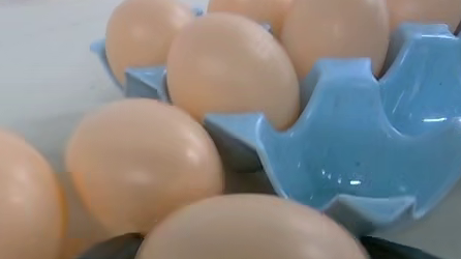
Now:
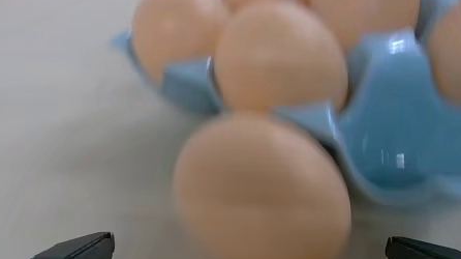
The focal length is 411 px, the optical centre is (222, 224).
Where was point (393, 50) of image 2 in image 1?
moved
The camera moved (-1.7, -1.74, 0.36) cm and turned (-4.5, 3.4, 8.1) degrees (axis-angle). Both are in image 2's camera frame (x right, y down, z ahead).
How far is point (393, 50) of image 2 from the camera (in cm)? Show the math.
Same point in image 1: it moved, so can't triangulate
Estimated depth: about 11.3 cm
